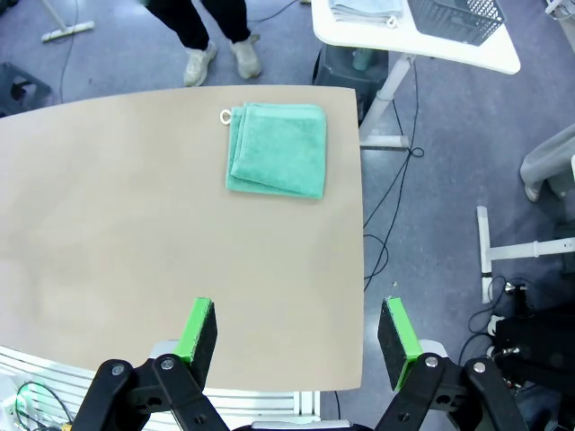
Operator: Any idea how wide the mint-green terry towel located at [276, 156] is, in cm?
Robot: Around 18.3 cm
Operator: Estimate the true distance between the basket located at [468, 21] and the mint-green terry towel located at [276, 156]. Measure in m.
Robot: Around 0.591 m
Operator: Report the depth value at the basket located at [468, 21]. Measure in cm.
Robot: Around 59.8 cm
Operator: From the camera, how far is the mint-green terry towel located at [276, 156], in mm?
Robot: Around 582 mm
